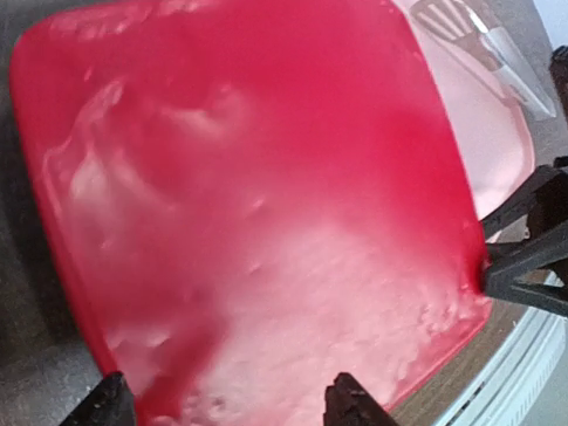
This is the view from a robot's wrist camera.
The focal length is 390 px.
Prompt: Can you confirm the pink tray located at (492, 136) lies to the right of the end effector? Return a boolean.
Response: true

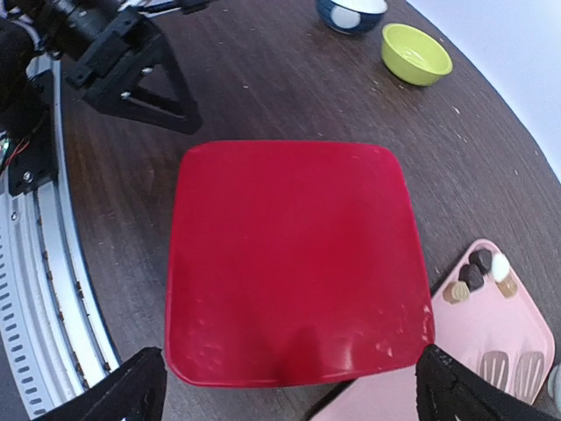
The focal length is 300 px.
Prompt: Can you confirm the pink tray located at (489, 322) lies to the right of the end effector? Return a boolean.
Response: true

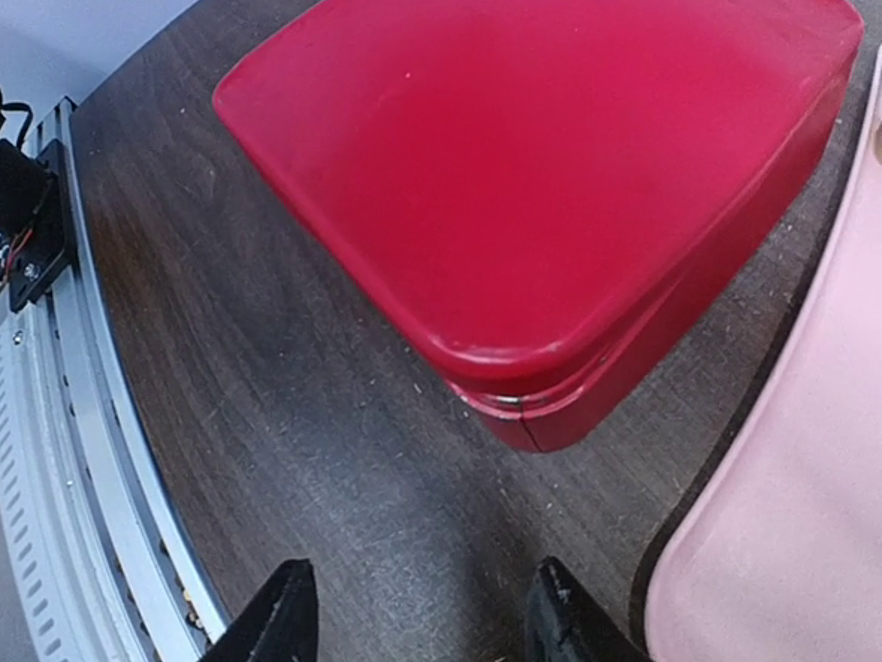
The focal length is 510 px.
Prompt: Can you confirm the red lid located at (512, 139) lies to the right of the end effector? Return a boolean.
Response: true

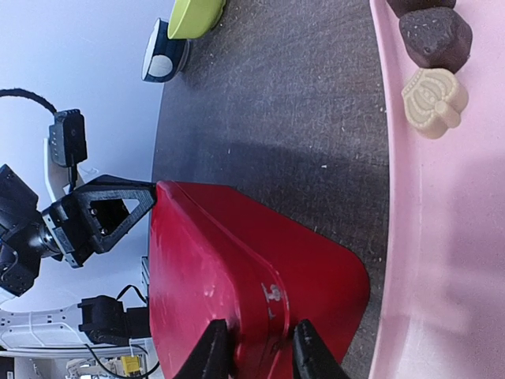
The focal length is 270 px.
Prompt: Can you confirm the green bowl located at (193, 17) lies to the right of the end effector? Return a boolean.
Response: false

